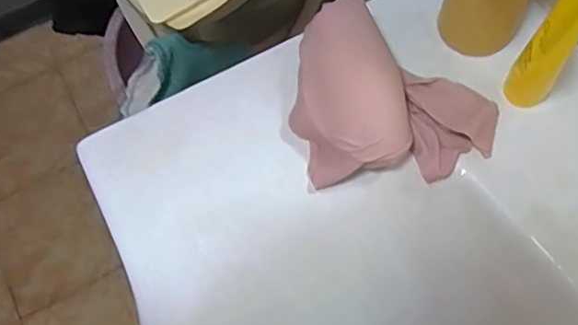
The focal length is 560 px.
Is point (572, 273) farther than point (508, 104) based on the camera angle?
No

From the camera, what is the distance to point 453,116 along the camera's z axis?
1.586ft

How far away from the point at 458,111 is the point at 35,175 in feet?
4.17

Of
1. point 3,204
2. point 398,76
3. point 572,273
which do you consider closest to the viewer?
point 572,273

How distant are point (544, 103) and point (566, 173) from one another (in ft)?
0.23

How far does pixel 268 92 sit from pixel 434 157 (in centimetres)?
16.7

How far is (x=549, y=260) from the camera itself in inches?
17.59

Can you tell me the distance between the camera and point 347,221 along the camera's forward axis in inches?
19.19

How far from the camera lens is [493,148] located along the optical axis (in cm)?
48.5

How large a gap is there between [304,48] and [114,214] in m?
0.21

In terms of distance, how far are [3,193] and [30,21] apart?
0.48m

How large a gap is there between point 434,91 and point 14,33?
1437 millimetres

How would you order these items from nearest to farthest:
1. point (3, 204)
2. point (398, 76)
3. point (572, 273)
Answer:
point (572, 273)
point (398, 76)
point (3, 204)

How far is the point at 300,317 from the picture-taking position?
1.571ft

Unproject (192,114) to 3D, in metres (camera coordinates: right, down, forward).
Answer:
(-0.087, -0.044, 0.524)

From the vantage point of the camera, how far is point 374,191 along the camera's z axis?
492 millimetres

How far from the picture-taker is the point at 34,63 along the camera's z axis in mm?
1574

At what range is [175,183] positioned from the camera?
493mm

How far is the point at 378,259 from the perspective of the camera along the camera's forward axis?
48.1 cm

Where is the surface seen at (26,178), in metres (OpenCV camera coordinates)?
(-0.663, 0.040, 1.475)

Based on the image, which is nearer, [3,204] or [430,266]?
[430,266]

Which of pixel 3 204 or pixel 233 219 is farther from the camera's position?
pixel 3 204

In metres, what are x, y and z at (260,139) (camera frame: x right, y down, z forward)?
(-0.025, -0.021, 0.512)
